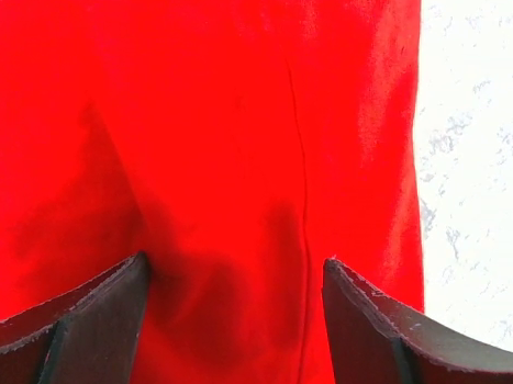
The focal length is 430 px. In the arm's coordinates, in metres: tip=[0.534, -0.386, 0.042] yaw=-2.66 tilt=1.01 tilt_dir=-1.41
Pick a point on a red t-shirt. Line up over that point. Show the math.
Red t-shirt: at (202, 110)
Going straight down, the gripper lands at: (226, 266)
Offset right in the picture ~ -0.009 m
Offset up in the picture ~ 0.056 m
Picture right, in the arm's axes = (cos(yaw), sin(yaw)) = (cos(-2.66), sin(-2.66)) = (-0.886, -0.463)
Picture up, in the arm's axes = (-sin(yaw), cos(yaw)) = (0.463, -0.886)
Move = offset right * picture right + offset up * picture up = -0.009 * (-0.886, -0.463) + 0.056 * (0.463, -0.886) = (0.034, -0.045) m
New position = tip + move = (0.534, -0.386) + (0.034, -0.045) = (0.568, -0.431) m
Length of the move = sqrt(0.034**2 + (-0.045)**2) = 0.056 m
Lined up before the move (within 0.02 m)? 0.056 >= 0.02, so no
